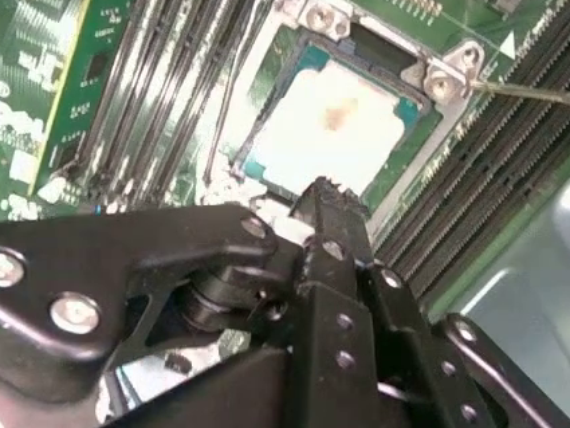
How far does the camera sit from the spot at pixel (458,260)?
Approx. 222 mm.
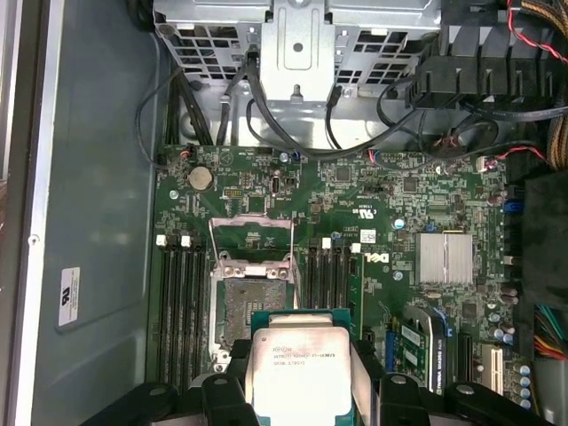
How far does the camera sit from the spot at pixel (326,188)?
Approx. 305 mm.
